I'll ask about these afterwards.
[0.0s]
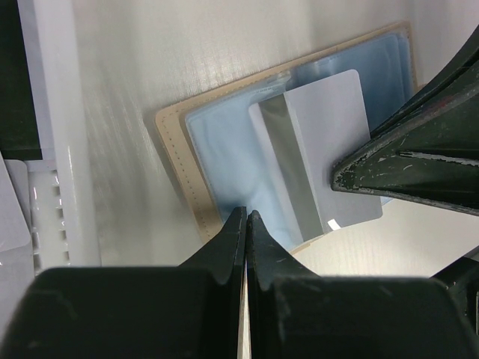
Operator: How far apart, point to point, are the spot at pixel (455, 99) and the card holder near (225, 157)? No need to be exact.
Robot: Around 0.10 meters, point to point.
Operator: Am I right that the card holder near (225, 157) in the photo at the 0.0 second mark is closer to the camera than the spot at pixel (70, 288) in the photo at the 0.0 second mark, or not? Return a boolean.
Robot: false
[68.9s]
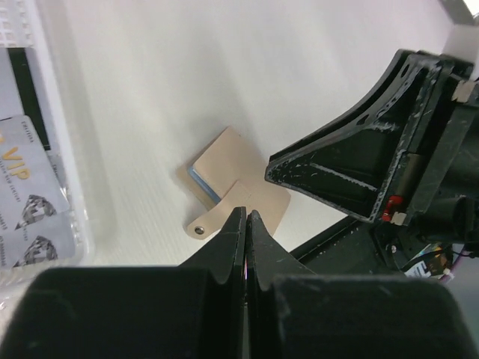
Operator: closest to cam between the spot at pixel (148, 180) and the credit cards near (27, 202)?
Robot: The credit cards near (27, 202) is closer.
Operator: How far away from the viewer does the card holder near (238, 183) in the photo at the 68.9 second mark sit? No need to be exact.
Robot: 0.29 meters or so.
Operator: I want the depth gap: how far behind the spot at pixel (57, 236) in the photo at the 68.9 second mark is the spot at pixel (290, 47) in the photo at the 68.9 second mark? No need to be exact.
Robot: Around 0.12 meters, I think.
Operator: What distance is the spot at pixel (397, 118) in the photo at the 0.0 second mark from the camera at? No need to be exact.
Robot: Maybe 0.14 meters.
